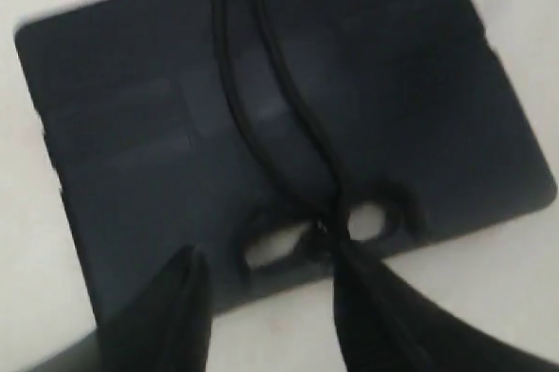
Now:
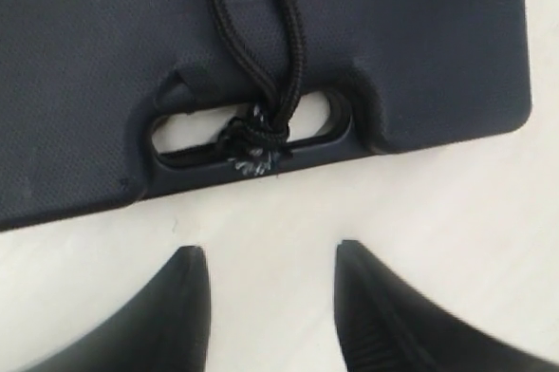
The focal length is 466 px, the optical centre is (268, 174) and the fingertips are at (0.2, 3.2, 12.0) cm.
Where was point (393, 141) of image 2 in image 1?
[436, 229]
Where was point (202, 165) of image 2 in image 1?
[285, 269]
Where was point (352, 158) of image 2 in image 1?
[408, 249]
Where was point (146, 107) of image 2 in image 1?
[237, 230]
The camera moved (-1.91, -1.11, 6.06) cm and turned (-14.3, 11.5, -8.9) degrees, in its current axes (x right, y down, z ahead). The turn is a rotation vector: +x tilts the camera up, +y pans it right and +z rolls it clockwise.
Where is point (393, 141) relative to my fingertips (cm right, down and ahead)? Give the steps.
Same point in image 1: (436, 229)
Lens distortion: small
With the camera's turn undone = (436, 229) rotated by (14.3, -11.5, 8.9) degrees = (335, 129)
Parallax in x = 335 − 393 = -58 px
Pixels from centre = 335 − 268 = 67 px
Depth = (focal length × move right − pixels from centre × move ahead) / parallax = (466 × (-1.91) − 67 × 6.06) / (-58) = (-890.06 − 406.02) / (-58) = -1296.08 / (-58) = 22.3 cm
Right of the camera = (x − centre x) × depth / focal length = (393 − 268) × 22.3 / 466 = 6.0 cm
Down from the camera = (y − centre y) × depth / focal length = (141 − 174) × 22.3 / 466 = -1.6 cm
Offset = (right, down, depth) − fingertips = (6.0, -1.6, 22.3) − (0.2, 3.2, 12.0) = (5.8, -4.8, 10.3) cm
Would closing now pinch that exact spot? no
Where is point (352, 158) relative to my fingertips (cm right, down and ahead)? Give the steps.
Same point in image 1: (408, 249)
Lens distortion: small
With the camera's turn undone = (408, 249) rotated by (14.3, -11.5, 8.9) degrees = (306, 144)
Parallax in x = 306 − 352 = -46 px
Pixels from centre = 306 − 268 = 38 px
Depth = (focal length × move right − pixels from centre × move ahead) / parallax = (466 × (-1.91) − 38 × 6.06) / (-46) = (-890.06 − 230.28) / (-46) = -1120.34 / (-46) = 24.4 cm
Right of the camera = (x − centre x) × depth / focal length = (352 − 268) × 24.4 / 466 = 4.4 cm
Down from the camera = (y − centre y) × depth / focal length = (158 − 174) × 24.4 / 466 = -0.8 cm
Offset = (right, down, depth) − fingertips = (4.4, -0.8, 24.4) − (0.2, 3.2, 12.0) = (4.2, -4.0, 12.4) cm
Would closing now pinch that exact spot? no
